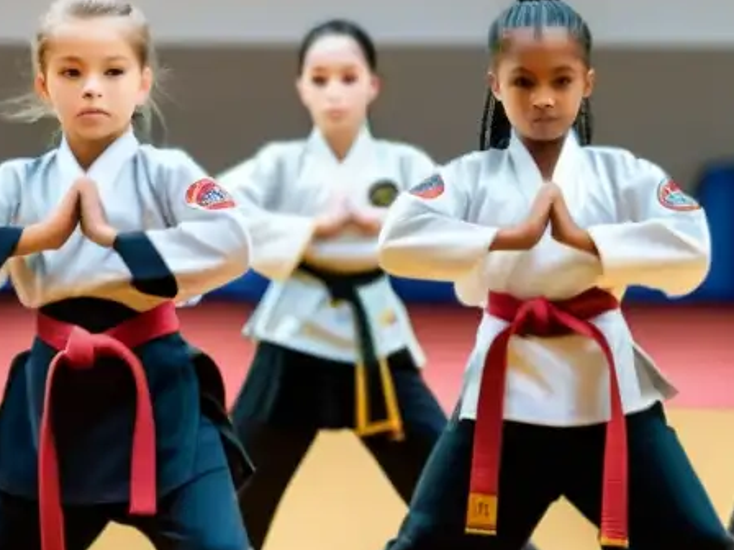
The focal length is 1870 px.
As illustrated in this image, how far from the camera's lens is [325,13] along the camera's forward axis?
11233 mm

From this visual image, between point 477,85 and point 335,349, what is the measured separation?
735cm

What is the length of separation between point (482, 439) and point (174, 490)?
0.49 metres

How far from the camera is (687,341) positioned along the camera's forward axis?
360 inches

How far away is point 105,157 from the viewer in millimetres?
2981

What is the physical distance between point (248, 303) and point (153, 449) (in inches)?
324

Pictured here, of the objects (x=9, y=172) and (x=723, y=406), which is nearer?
(x=9, y=172)

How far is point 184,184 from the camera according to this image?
2.95 meters

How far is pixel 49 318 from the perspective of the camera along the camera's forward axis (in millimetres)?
2936

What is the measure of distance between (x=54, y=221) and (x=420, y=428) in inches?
57.3

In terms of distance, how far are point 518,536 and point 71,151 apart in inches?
37.3

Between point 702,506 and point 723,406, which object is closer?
point 702,506

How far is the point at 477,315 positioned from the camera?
10322 millimetres

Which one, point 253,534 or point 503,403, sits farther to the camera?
point 253,534

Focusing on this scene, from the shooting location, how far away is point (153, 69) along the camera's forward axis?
305 centimetres

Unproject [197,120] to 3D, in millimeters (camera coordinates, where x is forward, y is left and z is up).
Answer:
(11439, 1029, 941)

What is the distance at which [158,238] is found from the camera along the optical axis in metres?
2.82

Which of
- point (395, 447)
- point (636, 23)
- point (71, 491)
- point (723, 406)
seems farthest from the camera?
point (636, 23)

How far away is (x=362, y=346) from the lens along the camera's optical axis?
407cm

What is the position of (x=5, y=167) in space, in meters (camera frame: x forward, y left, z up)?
(3.04, 0.58, 0.17)

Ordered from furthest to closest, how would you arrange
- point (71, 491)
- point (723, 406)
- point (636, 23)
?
point (636, 23), point (723, 406), point (71, 491)

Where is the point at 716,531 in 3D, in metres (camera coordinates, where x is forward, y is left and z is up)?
(2.93, -0.55, -0.40)

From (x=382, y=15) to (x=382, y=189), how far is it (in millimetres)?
7116
